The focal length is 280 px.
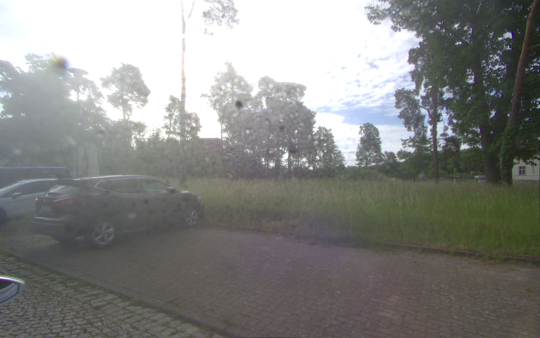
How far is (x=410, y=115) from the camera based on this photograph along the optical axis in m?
43.1

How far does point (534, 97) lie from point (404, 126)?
24.4 meters

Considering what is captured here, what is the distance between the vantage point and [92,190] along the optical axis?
605cm

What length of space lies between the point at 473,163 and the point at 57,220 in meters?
28.5

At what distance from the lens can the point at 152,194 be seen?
23.9 feet

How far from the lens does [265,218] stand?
853 centimetres

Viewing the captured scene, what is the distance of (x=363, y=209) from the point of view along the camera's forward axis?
24.0 feet

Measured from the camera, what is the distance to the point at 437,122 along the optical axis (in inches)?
1626

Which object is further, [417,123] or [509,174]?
[417,123]

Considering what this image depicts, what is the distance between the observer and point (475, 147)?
73.9 ft

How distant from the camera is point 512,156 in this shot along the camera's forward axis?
19.5 metres

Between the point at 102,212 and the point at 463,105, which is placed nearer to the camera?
the point at 102,212

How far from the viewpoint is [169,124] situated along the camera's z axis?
71094mm

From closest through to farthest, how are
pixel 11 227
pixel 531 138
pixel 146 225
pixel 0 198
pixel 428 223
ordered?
1. pixel 428 223
2. pixel 146 225
3. pixel 11 227
4. pixel 0 198
5. pixel 531 138

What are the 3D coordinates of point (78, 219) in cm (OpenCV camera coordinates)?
(-398, 91, 572)

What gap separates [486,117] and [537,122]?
3002mm

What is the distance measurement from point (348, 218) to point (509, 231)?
338cm

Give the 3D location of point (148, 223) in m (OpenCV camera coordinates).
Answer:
(-3.14, 1.21, 7.09)

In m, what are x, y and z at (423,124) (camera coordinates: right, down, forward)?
(23.13, -7.20, 41.56)

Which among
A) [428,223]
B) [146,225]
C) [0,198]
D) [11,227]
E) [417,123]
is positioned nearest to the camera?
[428,223]

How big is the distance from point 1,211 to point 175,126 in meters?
65.5

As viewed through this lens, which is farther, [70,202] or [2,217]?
[2,217]

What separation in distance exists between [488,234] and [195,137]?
67.7 meters
